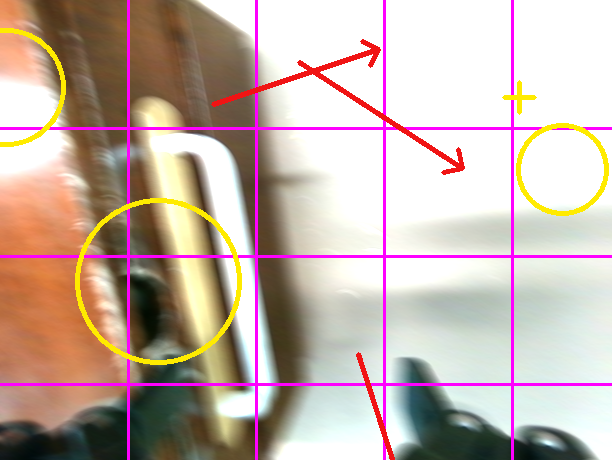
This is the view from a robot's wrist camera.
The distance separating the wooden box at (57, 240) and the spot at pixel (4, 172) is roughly 0.034m.
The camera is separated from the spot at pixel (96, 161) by 0.153m.
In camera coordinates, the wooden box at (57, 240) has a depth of 0.151m.
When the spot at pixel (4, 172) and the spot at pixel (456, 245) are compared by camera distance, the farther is the spot at pixel (456, 245).
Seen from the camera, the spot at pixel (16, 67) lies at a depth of 0.135m.
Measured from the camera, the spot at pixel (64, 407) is 0.178m away.
